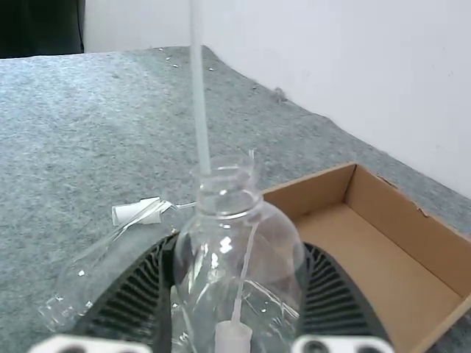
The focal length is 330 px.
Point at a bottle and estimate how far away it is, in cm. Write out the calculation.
Position in the image: (239, 266)
Opposite edges: (174, 254), (304, 254)
Size in pixels = 304 - 174 = 130 px
Real size ≈ 4.4 cm
Distance = focal length · real size / size in pixels = 330 · 4.4 / 130 = 11.2 cm
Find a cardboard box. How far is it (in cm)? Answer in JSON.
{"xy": [406, 260], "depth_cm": 31.9}
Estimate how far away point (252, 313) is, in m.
0.106
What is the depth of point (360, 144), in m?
0.500
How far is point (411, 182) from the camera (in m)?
0.441
